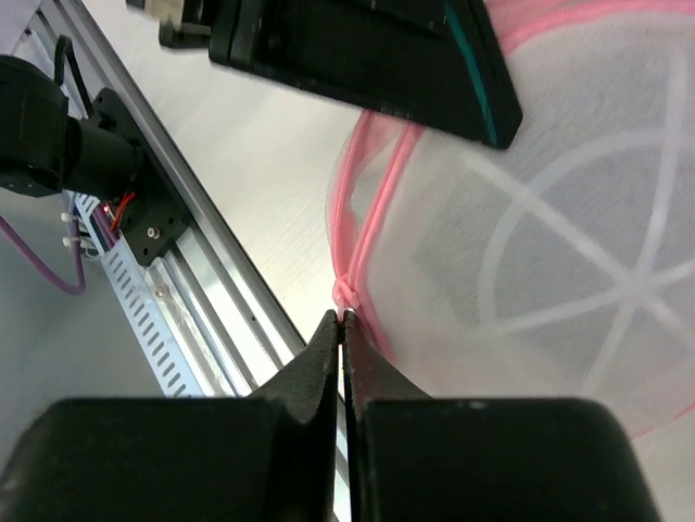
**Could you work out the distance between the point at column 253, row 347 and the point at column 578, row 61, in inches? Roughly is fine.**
11 inches

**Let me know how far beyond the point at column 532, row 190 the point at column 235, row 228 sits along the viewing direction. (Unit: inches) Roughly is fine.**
5 inches

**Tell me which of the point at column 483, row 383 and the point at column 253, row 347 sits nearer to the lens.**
the point at column 483, row 383

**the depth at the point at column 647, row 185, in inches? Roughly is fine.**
9 inches

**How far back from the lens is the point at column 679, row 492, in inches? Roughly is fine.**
8 inches

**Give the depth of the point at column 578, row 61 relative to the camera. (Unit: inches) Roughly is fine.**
9 inches

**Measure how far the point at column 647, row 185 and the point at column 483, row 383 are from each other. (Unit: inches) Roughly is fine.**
5 inches

